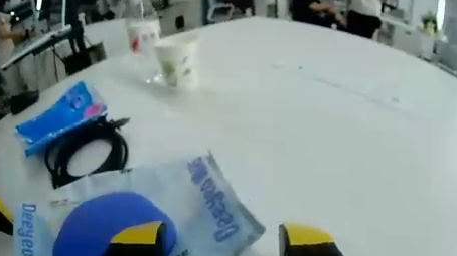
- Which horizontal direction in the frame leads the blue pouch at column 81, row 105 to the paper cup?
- Right.
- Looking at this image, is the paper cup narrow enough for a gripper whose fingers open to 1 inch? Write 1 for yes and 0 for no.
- 0
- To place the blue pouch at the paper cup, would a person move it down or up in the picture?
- Up.
